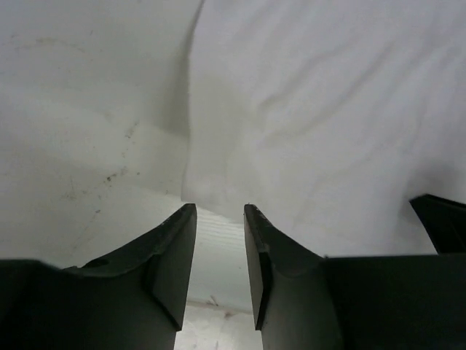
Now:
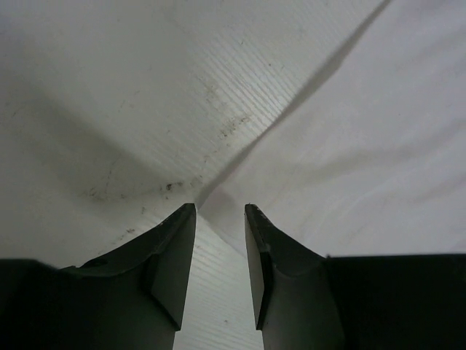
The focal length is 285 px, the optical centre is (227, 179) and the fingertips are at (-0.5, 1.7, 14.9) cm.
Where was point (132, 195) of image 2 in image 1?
[89, 190]
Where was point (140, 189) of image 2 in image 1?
[93, 184]
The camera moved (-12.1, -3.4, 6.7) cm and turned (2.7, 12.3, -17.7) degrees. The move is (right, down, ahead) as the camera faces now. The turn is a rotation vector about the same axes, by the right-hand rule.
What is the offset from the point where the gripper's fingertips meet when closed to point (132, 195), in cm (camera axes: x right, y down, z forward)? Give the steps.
Match in image 1: (89, 190)
Lens distortion: small
Without the rotation = (89, 190) rotated by (-2.7, -12.3, 17.7) degrees = (6, 147)
Shift in x = 6 - 132 = -126 px
Pixels from centre = 6 - 227 = -221 px
Depth = (focal length × move right - pixels from centre × move ahead) / shift = (285 × (-12.1) - (-221) × 6.7) / (-126) = (-3448.5 - (-1480.7)) / (-126) = -1967.8 / (-126) = 15.6 cm
Right of the camera = (x - centre x) × depth / focal length = (132 - 227) × 15.6 / 285 = -5.2 cm
Down from the camera = (y - centre y) × depth / focal length = (195 - 179) × 15.6 / 285 = 0.9 cm
Offset = (right, down, depth) - fingertips = (-5.2, 0.9, 15.6) - (-0.5, 1.7, 14.9) = (-4.7, -0.8, 0.7) cm
Between the fingers? maybe
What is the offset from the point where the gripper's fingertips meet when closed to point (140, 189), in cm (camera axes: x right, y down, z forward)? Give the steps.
Match in image 1: (93, 184)
Lens distortion: small
Without the rotation = (93, 184) rotated by (-2.7, -12.3, 17.7) degrees = (13, 142)
Shift in x = 13 - 140 = -127 px
Pixels from centre = 13 - 227 = -214 px
Depth = (focal length × move right - pixels from centre × move ahead) / shift = (285 × (-12.1) - (-214) × 6.7) / (-127) = (-3448.5 - (-1433.8)) / (-127) = -2014.7 / (-127) = 15.9 cm
Right of the camera = (x - centre x) × depth / focal length = (140 - 227) × 15.9 / 285 = -4.9 cm
Down from the camera = (y - centre y) × depth / focal length = (189 - 179) × 15.9 / 285 = 0.6 cm
Offset = (right, down, depth) - fingertips = (-4.9, 0.6, 15.9) - (-0.5, 1.7, 14.9) = (-4.4, -1.1, 1.0) cm
Between the fingers? maybe
